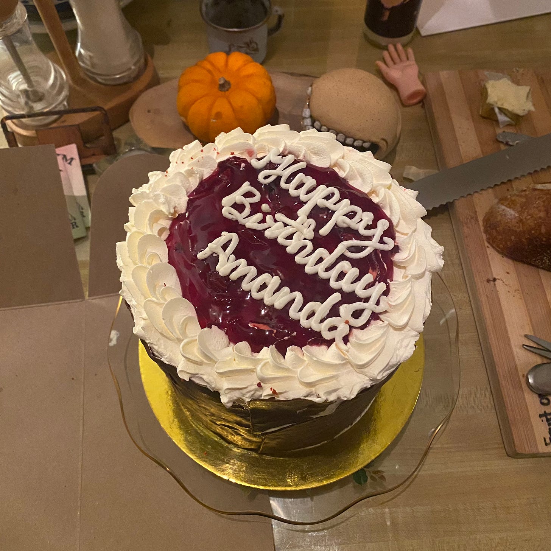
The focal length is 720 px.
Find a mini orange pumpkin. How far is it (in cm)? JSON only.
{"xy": [224, 95], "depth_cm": 68.8}
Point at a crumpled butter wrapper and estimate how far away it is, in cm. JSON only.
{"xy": [505, 100], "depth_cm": 71.9}
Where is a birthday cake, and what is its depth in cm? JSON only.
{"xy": [277, 283], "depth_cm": 49.1}
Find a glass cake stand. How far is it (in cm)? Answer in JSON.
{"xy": [312, 497], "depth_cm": 57.2}
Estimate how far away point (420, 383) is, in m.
0.593
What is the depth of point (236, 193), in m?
0.522
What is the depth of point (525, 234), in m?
0.640
